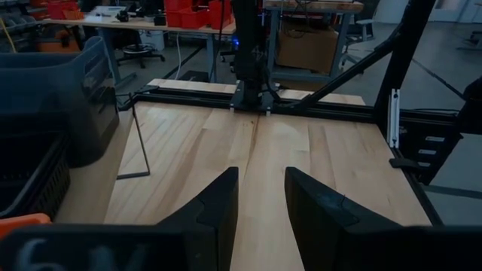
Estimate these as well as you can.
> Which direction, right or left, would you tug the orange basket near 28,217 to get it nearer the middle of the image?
right
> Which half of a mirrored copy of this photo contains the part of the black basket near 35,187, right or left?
right
